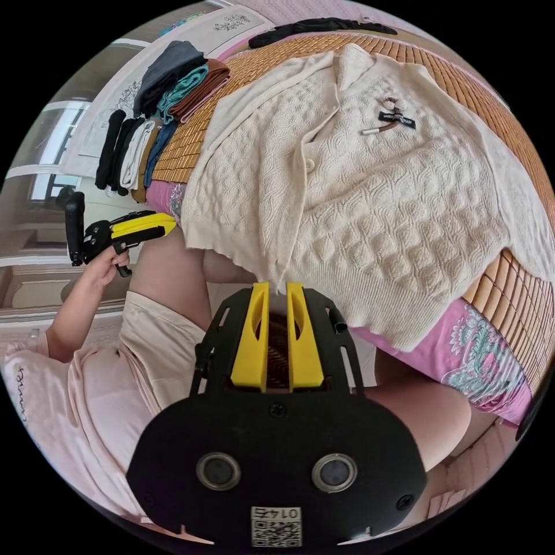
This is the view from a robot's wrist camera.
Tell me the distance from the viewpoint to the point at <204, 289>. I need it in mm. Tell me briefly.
Estimated at 392 mm.
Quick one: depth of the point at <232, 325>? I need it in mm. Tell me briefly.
About 81 mm from the camera.
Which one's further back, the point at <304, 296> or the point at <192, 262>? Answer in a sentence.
The point at <192, 262> is more distant.
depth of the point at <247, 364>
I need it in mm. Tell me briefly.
64 mm from the camera.
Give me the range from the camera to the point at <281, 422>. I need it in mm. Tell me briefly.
Roughly 40 mm.
